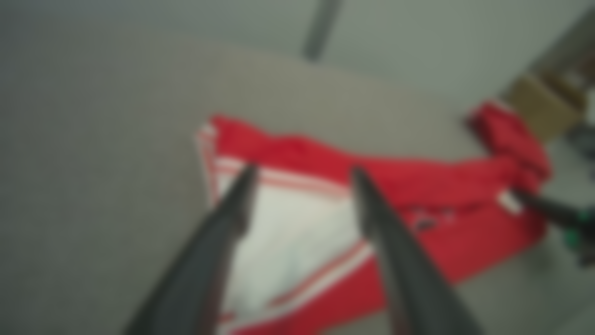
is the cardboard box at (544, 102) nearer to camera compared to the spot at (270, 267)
No.

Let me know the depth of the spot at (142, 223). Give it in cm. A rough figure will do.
Approx. 15 centimetres.

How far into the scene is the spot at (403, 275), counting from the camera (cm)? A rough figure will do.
Approx. 6 centimetres.

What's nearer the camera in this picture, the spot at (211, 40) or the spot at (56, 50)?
The spot at (56, 50).

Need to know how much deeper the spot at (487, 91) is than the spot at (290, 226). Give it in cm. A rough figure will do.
Approx. 76 centimetres.

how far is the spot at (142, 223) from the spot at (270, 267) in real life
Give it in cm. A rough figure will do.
Approx. 9 centimetres.

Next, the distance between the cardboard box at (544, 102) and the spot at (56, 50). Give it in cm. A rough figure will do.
Approx. 139 centimetres.

